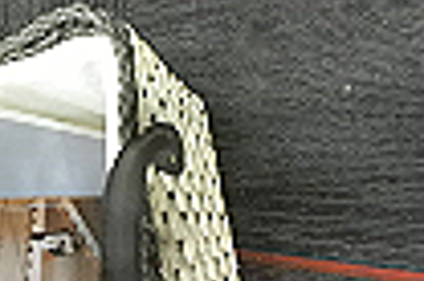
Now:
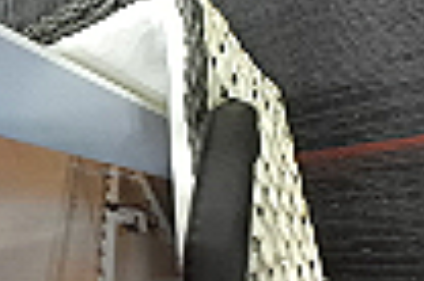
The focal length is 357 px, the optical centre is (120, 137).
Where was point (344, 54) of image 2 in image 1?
[327, 157]
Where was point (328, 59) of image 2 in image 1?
[309, 156]
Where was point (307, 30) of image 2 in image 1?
[293, 118]
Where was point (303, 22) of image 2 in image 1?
[291, 107]
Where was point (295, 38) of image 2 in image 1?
[278, 123]
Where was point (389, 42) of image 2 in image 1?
[376, 159]
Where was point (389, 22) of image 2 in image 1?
[380, 137]
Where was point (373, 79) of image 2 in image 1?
[351, 194]
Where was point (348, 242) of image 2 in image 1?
out of view
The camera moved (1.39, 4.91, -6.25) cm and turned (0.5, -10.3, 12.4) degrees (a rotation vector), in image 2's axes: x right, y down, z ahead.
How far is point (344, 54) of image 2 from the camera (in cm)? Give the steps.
Same point in image 1: (327, 157)
Lens distortion: small
Corrected for the turn = (327, 157) rotated by (-0.5, 10.3, -12.4) degrees = (423, 104)
Disparity in x = 423 − 344 = 79 px
Pixels from centre = 423 − 120 = 303 px
Depth = (focal length × move right − pixels from centre × move ahead) ÷ disparity = (357 × 1.39 − 303 × (-6.25)) ÷ 79 = (496.23 − (-1893.75)) ÷ 79 = 2389.98 ÷ 79 = 30.3 cm
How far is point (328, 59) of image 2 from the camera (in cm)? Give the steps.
Same point in image 1: (309, 156)
Lens distortion: small
Corrected for the turn = (309, 156) rotated by (-0.5, 10.3, -12.4) degrees = (400, 108)
Disparity in x = 400 − 328 = 72 px
Pixels from centre = 400 − 120 = 280 px
Depth = (focal length × move right − pixels from centre × move ahead) ÷ disparity = (357 × 1.39 − 280 × (-6.25)) ÷ 72 = (496.23 − (-1750)) ÷ 72 = 2246.23 ÷ 72 = 31.2 cm
